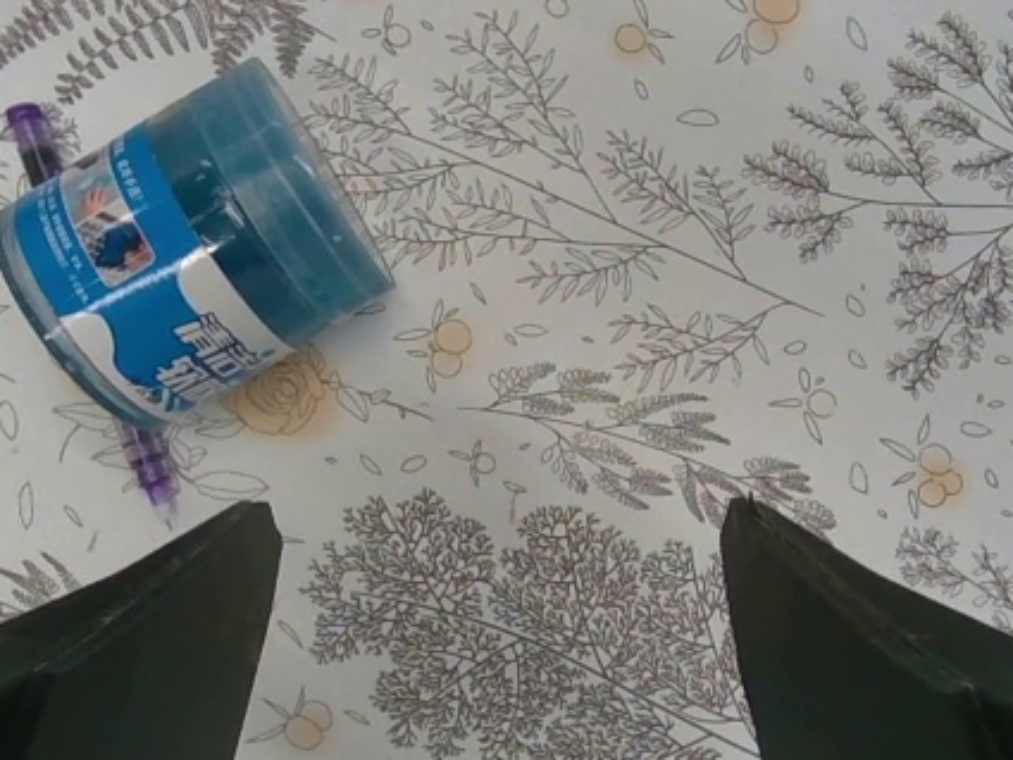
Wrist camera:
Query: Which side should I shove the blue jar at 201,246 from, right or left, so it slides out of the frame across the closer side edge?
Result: right
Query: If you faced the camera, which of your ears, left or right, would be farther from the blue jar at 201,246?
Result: left
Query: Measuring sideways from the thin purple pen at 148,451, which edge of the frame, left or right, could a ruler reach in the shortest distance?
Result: left
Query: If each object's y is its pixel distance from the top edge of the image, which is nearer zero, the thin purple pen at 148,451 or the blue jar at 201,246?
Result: the blue jar
